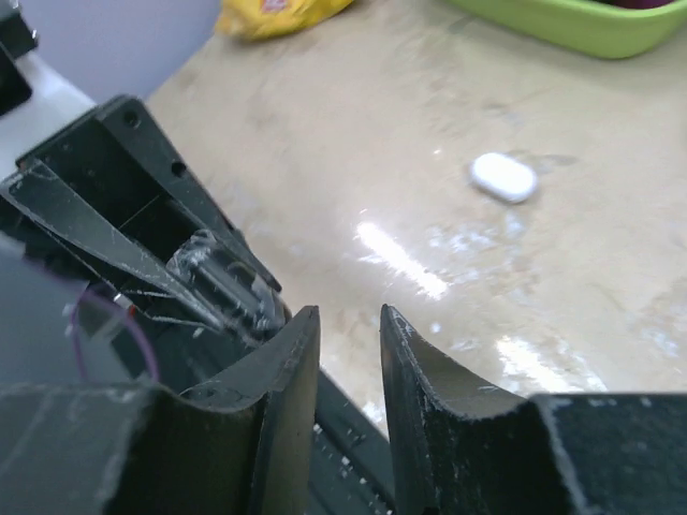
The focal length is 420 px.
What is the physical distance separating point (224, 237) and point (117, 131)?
7.2cm

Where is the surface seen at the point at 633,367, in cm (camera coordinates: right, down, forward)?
(23.9, 8.8, 35.4)

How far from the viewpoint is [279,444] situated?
0.228 ft

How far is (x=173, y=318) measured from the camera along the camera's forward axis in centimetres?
22.9

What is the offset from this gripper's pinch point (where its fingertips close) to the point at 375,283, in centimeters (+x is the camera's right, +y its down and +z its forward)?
(2.6, 0.3, 29.7)

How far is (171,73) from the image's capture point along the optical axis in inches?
27.48

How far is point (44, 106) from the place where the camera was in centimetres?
19.6

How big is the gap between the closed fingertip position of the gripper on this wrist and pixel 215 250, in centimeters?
8.7

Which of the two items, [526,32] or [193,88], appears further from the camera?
[193,88]

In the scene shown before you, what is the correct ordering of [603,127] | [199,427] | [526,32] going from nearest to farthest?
[199,427]
[603,127]
[526,32]

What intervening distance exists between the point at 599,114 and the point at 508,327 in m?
0.252

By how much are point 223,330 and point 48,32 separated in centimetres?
60.4

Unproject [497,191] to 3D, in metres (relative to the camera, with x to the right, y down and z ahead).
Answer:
(0.147, -0.074, 0.427)

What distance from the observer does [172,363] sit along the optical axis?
1.548 feet

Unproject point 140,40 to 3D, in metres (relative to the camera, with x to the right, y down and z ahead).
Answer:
(-0.325, -0.343, 0.639)

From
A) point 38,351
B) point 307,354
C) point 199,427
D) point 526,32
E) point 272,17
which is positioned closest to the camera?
point 199,427

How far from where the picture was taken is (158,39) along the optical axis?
65.6 cm

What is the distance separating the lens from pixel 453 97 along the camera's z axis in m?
0.501

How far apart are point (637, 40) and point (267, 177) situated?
1.397ft

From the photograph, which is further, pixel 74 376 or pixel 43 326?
pixel 43 326

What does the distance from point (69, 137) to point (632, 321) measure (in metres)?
0.431

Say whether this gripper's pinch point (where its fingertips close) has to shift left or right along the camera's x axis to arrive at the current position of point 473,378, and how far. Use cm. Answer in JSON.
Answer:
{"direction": "right", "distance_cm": 2.5}

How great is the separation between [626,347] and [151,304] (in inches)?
14.76

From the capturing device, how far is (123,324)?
0.508 meters

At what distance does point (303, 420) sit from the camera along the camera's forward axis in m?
0.101

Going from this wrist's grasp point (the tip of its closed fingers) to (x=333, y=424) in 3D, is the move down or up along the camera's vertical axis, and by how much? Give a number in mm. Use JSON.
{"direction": "down", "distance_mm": 137}

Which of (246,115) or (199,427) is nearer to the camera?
(199,427)
